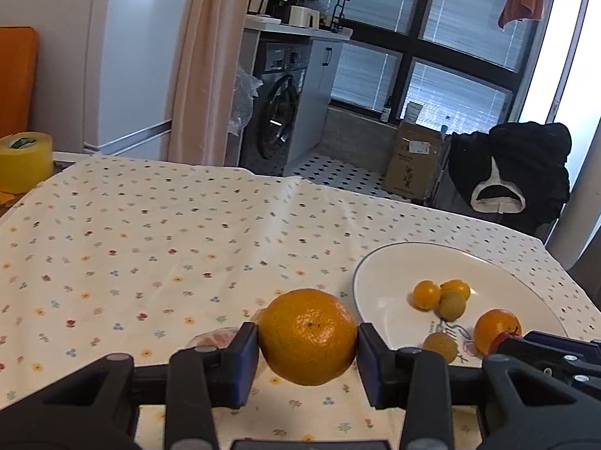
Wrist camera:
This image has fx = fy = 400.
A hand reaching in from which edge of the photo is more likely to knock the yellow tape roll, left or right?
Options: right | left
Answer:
left
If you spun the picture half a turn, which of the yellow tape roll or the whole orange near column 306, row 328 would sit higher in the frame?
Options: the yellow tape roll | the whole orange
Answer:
the whole orange
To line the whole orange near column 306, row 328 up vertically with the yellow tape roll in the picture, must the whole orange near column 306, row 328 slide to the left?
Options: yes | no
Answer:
yes
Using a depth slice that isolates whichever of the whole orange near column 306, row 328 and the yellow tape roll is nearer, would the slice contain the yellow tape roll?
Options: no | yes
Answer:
no
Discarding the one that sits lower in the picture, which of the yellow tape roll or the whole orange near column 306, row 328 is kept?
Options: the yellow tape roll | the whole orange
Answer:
the yellow tape roll
